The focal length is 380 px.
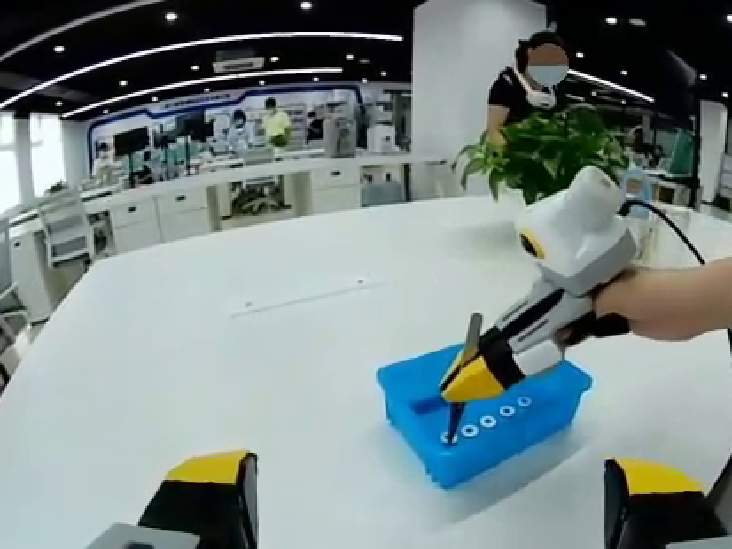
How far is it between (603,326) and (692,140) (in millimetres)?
1943

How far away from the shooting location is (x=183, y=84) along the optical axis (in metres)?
4.681

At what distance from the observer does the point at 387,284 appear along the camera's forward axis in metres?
0.642

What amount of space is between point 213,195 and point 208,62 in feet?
10.928

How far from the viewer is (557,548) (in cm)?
18.7

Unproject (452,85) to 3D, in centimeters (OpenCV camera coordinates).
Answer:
(66.4, -157.7, 276.9)

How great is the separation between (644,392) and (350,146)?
3.287 metres

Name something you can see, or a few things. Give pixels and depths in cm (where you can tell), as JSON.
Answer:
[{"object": "plant", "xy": [548, 149], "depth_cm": 64.6}, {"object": "person", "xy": [534, 84]}]

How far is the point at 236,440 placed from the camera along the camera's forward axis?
1.067 ft

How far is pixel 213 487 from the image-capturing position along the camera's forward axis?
84 millimetres

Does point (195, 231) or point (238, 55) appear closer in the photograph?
point (195, 231)

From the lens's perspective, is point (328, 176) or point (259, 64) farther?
point (259, 64)

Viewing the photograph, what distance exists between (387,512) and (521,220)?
0.244 m

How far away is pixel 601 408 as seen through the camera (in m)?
0.310

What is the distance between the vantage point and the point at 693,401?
278 millimetres

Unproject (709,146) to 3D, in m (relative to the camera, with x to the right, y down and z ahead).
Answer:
(5.155, -2.075, 3.673)

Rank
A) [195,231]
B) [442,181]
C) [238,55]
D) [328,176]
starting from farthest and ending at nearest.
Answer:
[238,55]
[442,181]
[328,176]
[195,231]

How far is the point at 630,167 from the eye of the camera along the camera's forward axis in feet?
2.156
